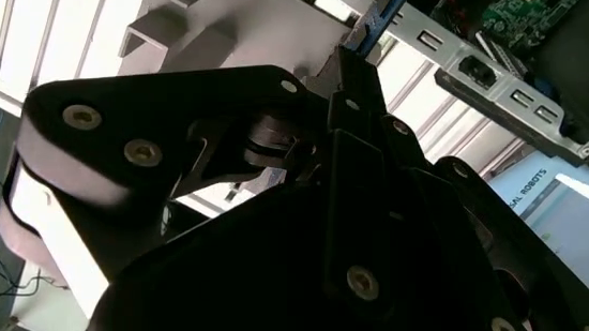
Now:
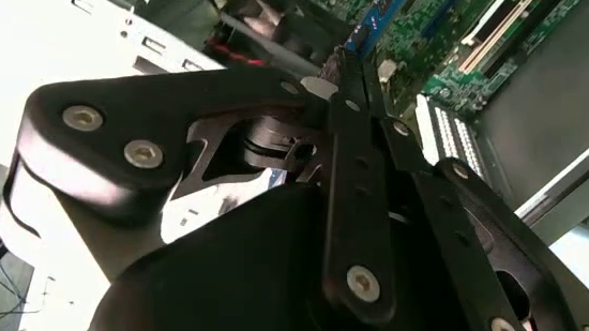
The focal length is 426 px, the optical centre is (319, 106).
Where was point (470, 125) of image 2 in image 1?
[524, 64]
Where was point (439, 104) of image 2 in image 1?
[492, 40]
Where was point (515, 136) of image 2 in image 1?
[586, 64]
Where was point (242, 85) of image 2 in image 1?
on the gripper
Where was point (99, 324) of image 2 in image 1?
on the gripper
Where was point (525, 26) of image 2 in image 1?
out of view
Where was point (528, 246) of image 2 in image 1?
on the gripper
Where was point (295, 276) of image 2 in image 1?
on the gripper
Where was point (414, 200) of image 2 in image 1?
on the gripper
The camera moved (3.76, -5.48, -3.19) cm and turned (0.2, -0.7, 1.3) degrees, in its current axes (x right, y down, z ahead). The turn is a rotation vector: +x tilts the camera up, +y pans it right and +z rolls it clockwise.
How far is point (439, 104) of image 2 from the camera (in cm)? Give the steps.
In image 1: (492, 40)
Lens distortion: small
With the camera's turn undone = (492, 40) rotated by (-0.2, 0.7, -1.3) degrees = (496, 37)
Shift in y = 37 − 104 = -67 px
Pixels from centre = 37 − 106 = -69 px
Depth = (focal length × move down − pixels from centre × move ahead) / shift = (426 × (-5.48) − (-69) × (-3.19)) / (-67) = (-2334.48 − 220.11) / (-67) = -2554.59 / (-67) = 38.1 cm
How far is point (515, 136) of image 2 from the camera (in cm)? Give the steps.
In image 1: (586, 64)
Lens distortion: small
With the camera's turn undone = (586, 64) rotated by (-0.2, 0.7, -1.3) degrees = (592, 59)
Shift in x = 592 − 515 = 77 px
Pixels from centre = 592 − 319 = 273 px
Depth = (focal length × move right − pixels from centre × move ahead) / shift = (426 × 3.76 − 273 × (-3.19)) / 77 = (1601.76 − (-870.87)) / 77 = 2472.63 / 77 = 32.1 cm
